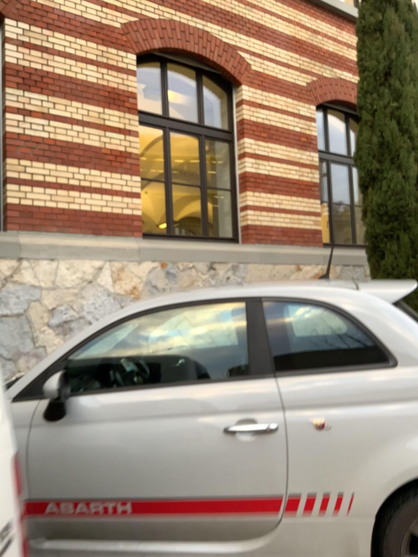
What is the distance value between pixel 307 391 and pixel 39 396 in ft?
4.33

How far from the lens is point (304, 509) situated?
199cm

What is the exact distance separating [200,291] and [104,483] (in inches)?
39.6

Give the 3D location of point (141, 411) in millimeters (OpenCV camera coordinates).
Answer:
(-309, 644, 2170)

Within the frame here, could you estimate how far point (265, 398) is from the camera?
2100 millimetres

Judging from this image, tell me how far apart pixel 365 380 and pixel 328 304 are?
1.28ft

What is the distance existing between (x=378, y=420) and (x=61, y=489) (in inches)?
58.2

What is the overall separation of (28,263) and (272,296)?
3.40 metres

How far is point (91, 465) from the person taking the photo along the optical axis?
85.3 inches

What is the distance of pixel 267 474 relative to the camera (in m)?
2.02

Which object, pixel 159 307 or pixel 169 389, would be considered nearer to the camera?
pixel 169 389

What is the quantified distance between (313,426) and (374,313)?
60 centimetres

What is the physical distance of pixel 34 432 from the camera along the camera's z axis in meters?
2.26

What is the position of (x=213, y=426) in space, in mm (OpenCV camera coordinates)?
(23, 689, 2094)

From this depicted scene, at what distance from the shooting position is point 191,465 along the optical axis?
2076 millimetres

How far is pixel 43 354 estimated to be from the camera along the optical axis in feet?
16.0

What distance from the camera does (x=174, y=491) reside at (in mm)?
2086

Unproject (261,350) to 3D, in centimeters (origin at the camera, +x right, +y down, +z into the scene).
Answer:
(27, 39, 237)

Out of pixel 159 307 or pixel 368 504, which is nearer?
pixel 368 504

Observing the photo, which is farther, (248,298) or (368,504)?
(248,298)

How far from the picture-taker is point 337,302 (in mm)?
2244
